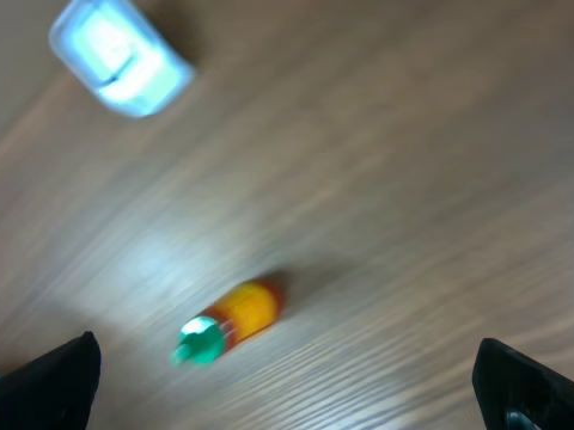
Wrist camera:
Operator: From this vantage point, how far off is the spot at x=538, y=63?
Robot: 377mm.
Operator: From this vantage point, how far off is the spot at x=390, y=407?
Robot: 432mm.
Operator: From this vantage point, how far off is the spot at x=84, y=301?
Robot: 570mm.
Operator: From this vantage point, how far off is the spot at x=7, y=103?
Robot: 610mm.
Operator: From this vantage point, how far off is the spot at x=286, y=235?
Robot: 466mm.
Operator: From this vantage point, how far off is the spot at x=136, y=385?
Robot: 542mm.
